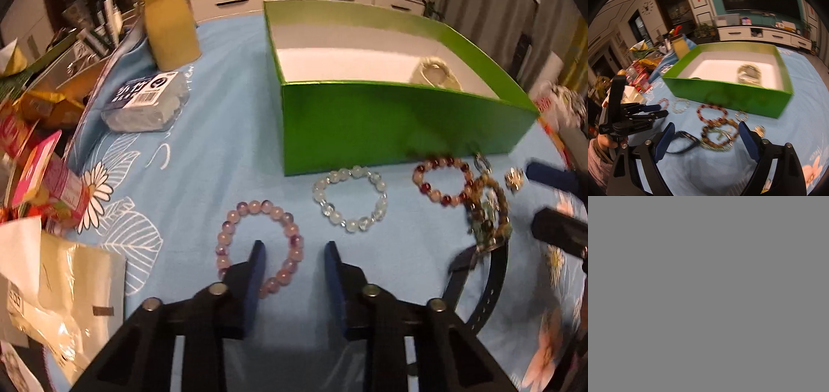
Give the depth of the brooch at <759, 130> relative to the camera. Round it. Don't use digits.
Thirteen centimetres
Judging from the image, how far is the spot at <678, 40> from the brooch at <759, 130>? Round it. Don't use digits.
Forty-three centimetres
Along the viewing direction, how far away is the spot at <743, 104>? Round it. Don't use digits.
Fifteen centimetres
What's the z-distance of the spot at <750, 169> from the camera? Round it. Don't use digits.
Ten centimetres
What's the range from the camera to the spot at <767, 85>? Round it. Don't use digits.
Twenty centimetres
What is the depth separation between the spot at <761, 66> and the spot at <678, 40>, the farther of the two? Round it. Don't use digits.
Nine centimetres
